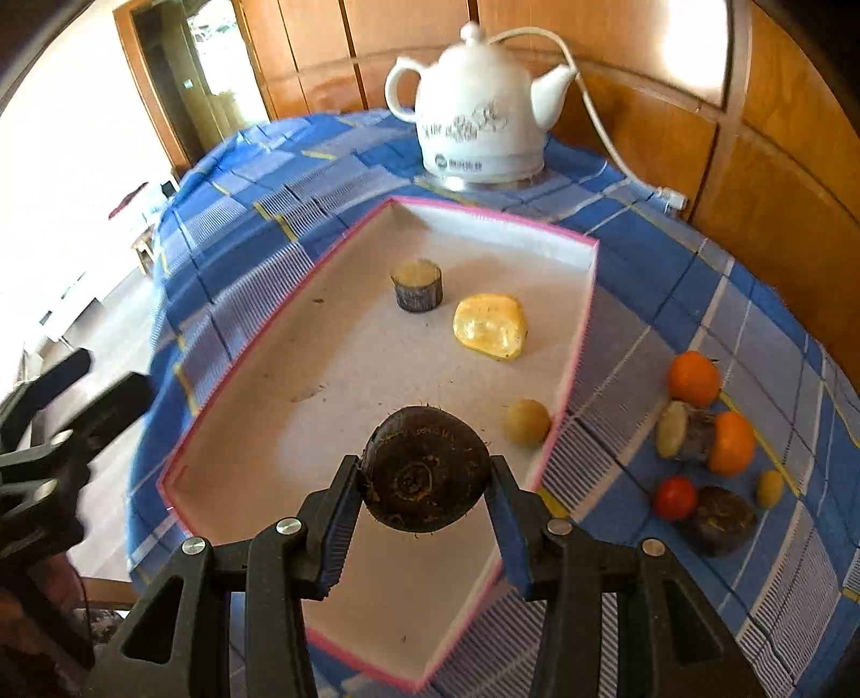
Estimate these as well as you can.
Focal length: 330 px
Input: will need to grip the dark round fruit seen at column 425, row 464, how wide is it
I need it in inches.
Output: Probably around 1.7 in.
Input: Which is nearest the camera out of the red tomato seen at column 676, row 497 and the dark round fruit seen at column 425, row 464?
Output: The dark round fruit is nearer the lens.
